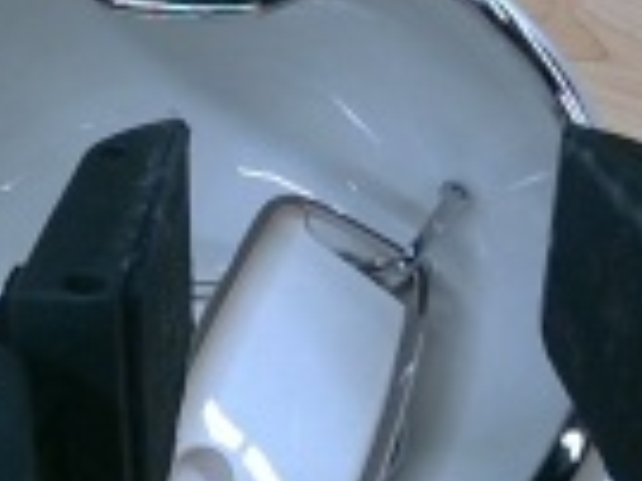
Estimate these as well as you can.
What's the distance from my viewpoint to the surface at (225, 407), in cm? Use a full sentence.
The range from the camera to the surface at (225, 407) is 18.3 cm.

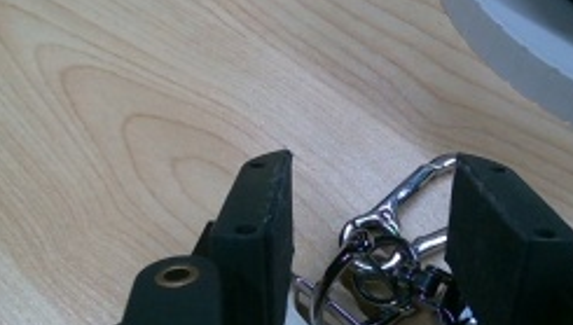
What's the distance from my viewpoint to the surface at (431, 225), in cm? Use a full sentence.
The range from the camera to the surface at (431, 225) is 12.5 cm.

